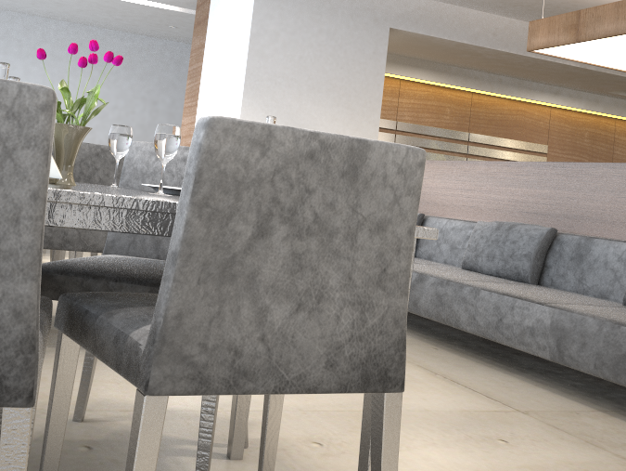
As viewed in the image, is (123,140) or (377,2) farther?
(377,2)

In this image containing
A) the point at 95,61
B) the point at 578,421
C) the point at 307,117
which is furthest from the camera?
the point at 307,117

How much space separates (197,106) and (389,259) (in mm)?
6607

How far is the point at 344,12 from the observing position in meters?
6.73

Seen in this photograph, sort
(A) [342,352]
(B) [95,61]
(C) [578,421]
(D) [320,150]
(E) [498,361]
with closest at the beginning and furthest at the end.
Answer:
(D) [320,150] < (A) [342,352] < (B) [95,61] < (C) [578,421] < (E) [498,361]

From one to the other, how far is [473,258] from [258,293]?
12.0ft

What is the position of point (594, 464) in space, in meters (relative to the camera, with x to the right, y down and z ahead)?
(0.80, 0.64, 2.46)

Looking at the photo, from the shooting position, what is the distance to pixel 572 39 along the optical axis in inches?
216

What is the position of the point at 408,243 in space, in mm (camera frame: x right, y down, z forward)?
(147, 12, 1282)

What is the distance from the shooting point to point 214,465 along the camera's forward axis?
2.05m

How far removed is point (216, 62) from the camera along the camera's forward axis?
7.17m

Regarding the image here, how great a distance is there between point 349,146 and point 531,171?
3.79 meters

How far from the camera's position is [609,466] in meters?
2.46

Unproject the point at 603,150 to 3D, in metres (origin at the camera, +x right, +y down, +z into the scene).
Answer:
(3.41, -0.99, 9.63)

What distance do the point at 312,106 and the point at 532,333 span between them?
367 centimetres

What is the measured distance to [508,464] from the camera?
2.36m

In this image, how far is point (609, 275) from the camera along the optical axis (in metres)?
3.93

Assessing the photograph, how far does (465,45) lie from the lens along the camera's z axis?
24.2ft

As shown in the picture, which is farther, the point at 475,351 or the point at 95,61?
the point at 475,351

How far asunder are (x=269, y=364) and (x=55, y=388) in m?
0.49

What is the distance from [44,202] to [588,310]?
107 inches

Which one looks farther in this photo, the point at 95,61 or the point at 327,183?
the point at 95,61

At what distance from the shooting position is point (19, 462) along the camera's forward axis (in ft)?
3.30
